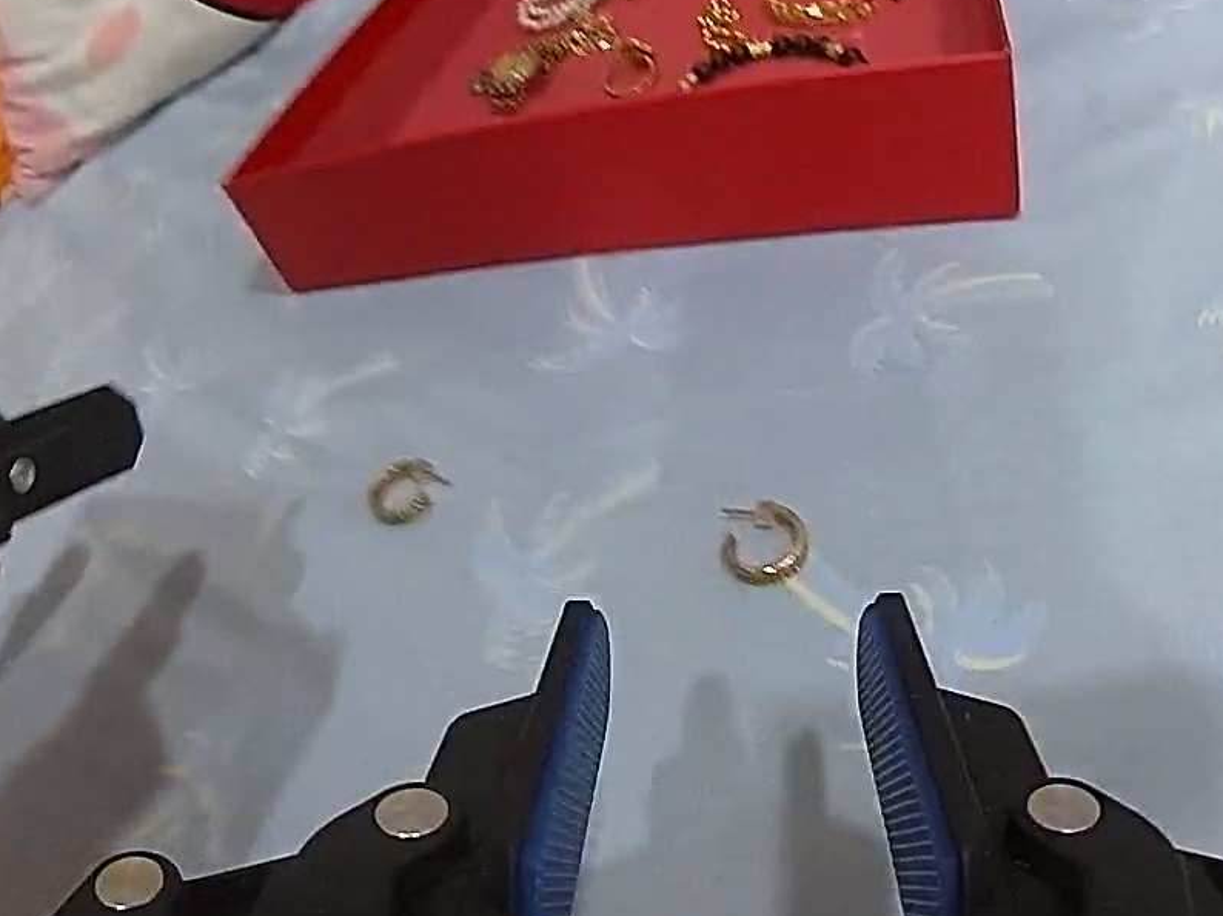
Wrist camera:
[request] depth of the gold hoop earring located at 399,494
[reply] 22.8cm.
